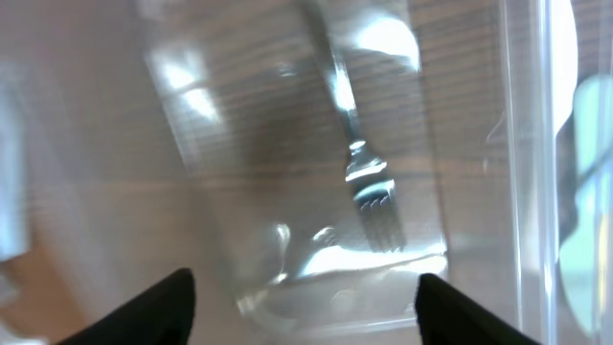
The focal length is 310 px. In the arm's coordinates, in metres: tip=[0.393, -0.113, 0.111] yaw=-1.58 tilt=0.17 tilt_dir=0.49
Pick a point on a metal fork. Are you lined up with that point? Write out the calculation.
Metal fork: pixel (367, 177)
Going straight down, the gripper lands at: (321, 170)
Offset right in the image ≈ 0.030 m
Offset up in the image ≈ -0.004 m
Image right, in the arm's axes = (cos(yaw), sin(yaw)) = (cos(-1.58), sin(-1.58)) = (-0.009, -1.000)
Image up, in the arm's axes = (-sin(yaw), cos(yaw)) = (1.000, -0.009)
Move = offset right × image right + offset up × image up = 0.030 × (-0.009, -1.000) + (-0.004) × (1.000, -0.009) = (-0.004, -0.030) m
Goal = tip + move = (0.393, -0.113) + (-0.004, -0.030) = (0.389, -0.143) m
Distance to move = √((-0.004)² + (-0.030)²) = 0.030 m
Lined up (within 0.02 m)? 0.030 ≥ 0.02, so no
